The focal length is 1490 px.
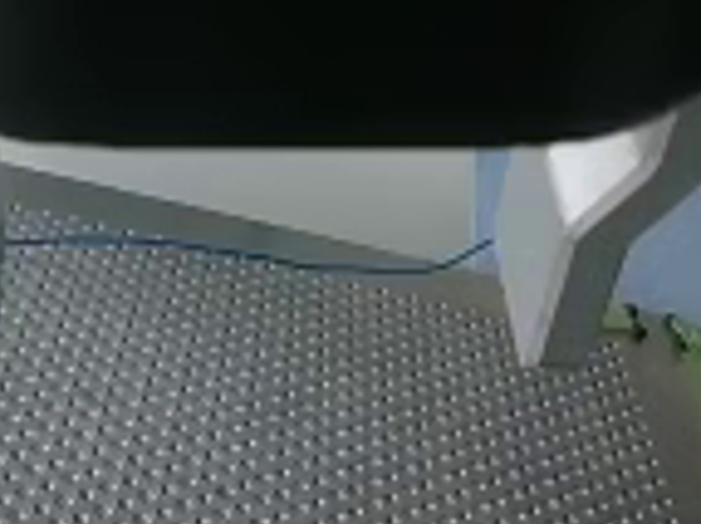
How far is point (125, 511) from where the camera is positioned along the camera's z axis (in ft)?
2.432

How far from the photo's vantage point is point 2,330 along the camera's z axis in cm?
85.7

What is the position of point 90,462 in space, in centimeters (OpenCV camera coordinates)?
(-13.5, 10.6, 76.9)

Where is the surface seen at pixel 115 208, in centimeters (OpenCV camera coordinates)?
(-16.5, -3.8, 103.9)

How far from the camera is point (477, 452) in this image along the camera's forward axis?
0.880m

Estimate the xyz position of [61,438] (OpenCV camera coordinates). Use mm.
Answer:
(-153, 94, 779)

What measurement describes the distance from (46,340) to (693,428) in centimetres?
41.2

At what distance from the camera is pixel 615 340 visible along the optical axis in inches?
41.62

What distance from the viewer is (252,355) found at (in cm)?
90.9

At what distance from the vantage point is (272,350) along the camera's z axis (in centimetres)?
92.3

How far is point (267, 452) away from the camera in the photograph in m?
0.820

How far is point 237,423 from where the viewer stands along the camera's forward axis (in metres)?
0.838

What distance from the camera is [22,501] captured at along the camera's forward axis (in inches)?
28.50
